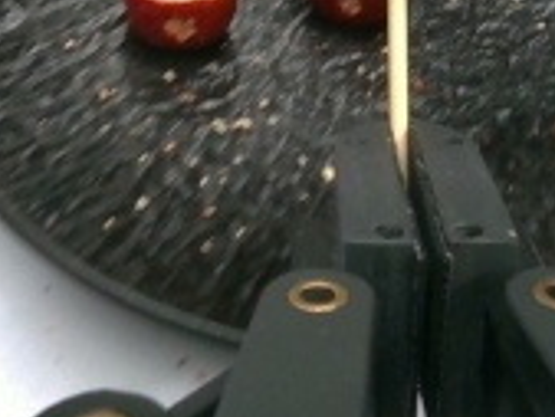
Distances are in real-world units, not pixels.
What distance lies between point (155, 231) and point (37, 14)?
0.074 meters

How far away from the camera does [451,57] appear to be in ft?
0.654

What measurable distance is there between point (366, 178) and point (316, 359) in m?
0.028

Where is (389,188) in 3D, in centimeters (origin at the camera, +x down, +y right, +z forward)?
(-0.2, 1.3, 8.1)

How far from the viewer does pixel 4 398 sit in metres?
0.141

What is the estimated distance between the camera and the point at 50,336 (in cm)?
14.9

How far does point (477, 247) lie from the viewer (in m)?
0.071

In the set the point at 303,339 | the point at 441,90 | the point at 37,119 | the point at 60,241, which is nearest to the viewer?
the point at 303,339

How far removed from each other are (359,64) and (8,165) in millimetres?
95

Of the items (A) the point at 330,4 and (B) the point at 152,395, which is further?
(A) the point at 330,4

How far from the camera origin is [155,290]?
0.132 m

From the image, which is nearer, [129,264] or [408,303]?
[408,303]

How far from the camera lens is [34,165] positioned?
14.9cm

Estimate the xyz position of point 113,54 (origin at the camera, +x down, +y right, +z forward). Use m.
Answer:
(-0.039, -0.041, 0.181)

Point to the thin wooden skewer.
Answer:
(395, 57)

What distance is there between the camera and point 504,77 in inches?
7.68

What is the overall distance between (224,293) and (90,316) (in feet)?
0.112

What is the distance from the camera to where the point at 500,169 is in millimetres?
174

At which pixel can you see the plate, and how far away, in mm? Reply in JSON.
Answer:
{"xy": [123, 155], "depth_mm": 159}
